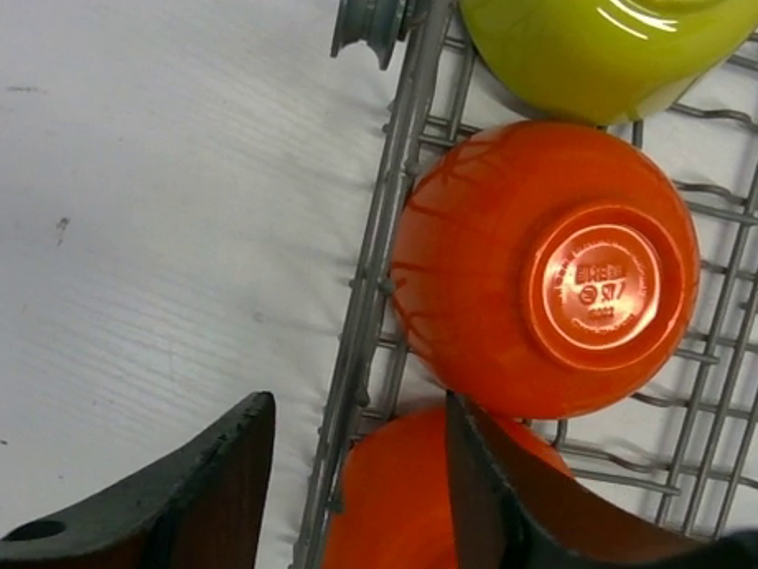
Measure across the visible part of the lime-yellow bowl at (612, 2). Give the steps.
Real size ~ 8.9 cm
Edges: (467, 27), (757, 27)
Size in the image = 757 - 467 = 290 px
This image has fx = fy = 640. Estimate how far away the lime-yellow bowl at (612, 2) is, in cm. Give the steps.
Distance = focal length * real size / size in the image = 640 * 8.9 / 290 = 19.6 cm
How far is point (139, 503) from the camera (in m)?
0.084
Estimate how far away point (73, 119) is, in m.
0.222
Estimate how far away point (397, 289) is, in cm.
22.3
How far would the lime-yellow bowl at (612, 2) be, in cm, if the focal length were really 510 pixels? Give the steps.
Distance = focal length * real size / size in the image = 510 * 8.9 / 290 = 15.7 cm
